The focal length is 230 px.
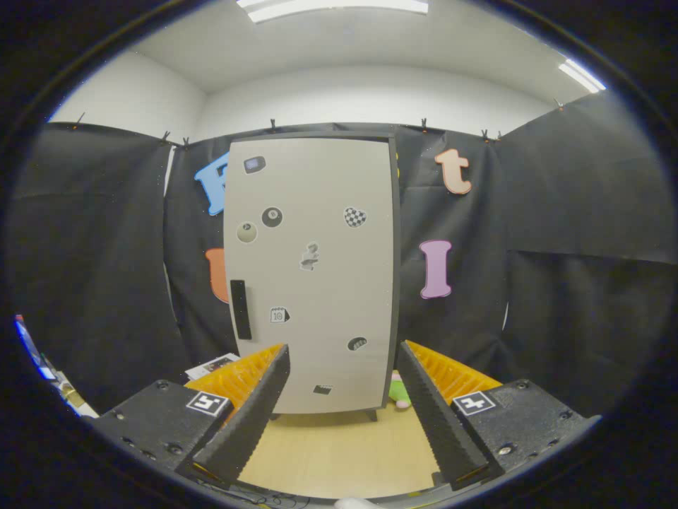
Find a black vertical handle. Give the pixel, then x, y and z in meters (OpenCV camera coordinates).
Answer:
[241, 309], at (-0.217, 0.139, 0.468)

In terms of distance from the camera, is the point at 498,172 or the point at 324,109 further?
the point at 324,109

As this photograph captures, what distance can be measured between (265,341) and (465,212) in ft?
3.69

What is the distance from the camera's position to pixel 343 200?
18.87 inches

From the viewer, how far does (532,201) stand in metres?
0.65

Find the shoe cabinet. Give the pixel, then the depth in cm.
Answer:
(314, 271), 48.7 cm

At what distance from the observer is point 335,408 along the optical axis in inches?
20.76

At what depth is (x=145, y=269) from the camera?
915 mm

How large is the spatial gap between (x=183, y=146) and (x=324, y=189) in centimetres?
131.1

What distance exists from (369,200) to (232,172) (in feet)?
1.04

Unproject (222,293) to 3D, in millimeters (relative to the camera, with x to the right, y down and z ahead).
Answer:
(-622, 229, 1105)

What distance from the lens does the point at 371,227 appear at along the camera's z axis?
1.596 feet

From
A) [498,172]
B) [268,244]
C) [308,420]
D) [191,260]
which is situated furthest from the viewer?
[191,260]

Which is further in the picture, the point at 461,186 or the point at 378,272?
the point at 461,186

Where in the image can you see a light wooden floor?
(339,445)

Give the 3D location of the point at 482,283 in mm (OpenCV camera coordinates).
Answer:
(730, 164, 1013)

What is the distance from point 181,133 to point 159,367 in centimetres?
173.6

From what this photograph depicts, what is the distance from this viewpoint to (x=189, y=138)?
1.18 m

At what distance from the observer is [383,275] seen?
49.4 cm

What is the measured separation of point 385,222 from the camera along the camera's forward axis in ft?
1.59
